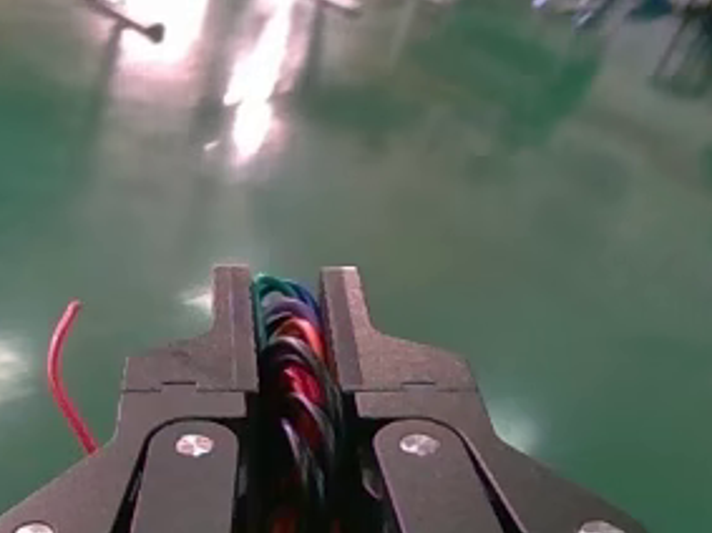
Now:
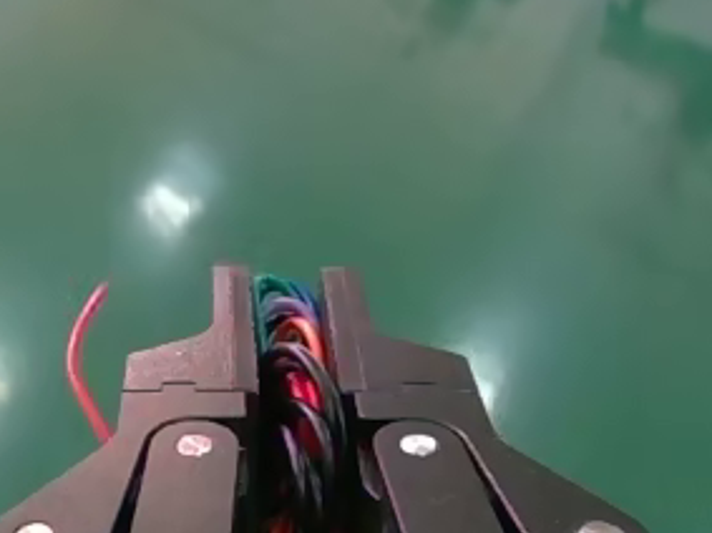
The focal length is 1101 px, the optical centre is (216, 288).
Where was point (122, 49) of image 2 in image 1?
[461, 312]
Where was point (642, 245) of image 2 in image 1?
out of view
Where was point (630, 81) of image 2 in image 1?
out of view
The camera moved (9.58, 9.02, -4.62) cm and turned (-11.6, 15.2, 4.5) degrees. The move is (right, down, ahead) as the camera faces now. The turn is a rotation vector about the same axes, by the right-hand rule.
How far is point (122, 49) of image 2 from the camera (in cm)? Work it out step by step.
Same point in image 1: (461, 312)
Lens distortion: small
With the camera's turn undone = (461, 312) rotated by (11.6, -15.2, -4.5) degrees = (158, 80)
Disparity in x = 158 − 122 = 36 px
Pixels from centre = 158 − 216 = -58 px
Depth = (focal length × move right − pixels from centre × move ahead) ÷ disparity = (1101 × 9.58 − (-58) × (-4.62)) ÷ 36 = (10547.58 − 267.96) ÷ 36 = 10279.62 ÷ 36 = 285.5 cm
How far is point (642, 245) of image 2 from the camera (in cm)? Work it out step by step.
Same point in image 1: out of view, so can't triangulate
Depth by eye ≈ 283.7 cm
